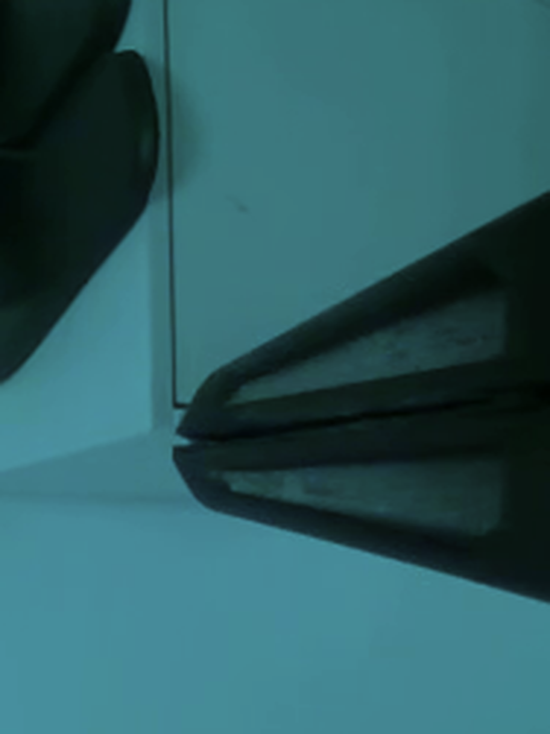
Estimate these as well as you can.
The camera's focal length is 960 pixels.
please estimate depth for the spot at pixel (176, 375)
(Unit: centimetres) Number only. 29.9
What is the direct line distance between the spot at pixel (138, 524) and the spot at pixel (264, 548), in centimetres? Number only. 8.9
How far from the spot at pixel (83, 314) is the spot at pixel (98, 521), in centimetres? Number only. 22.6
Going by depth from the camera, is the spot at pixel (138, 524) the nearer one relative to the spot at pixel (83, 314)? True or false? false
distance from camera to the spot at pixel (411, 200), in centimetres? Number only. 38.6
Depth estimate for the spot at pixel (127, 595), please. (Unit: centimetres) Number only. 53.4
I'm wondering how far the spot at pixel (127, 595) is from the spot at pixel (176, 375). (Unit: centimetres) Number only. 27.3
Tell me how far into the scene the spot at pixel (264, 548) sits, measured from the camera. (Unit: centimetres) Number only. 59.3
